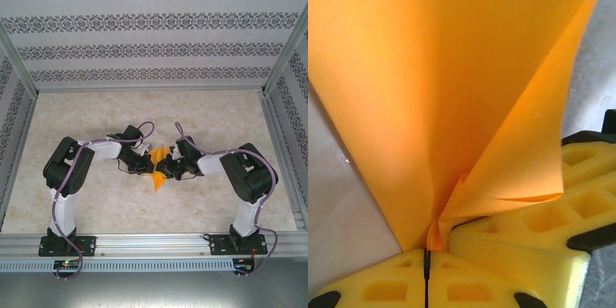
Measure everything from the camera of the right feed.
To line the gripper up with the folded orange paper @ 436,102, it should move 0.2 centimetres to the right and 5.7 centimetres up.
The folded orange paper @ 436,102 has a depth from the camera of 6.7 centimetres.
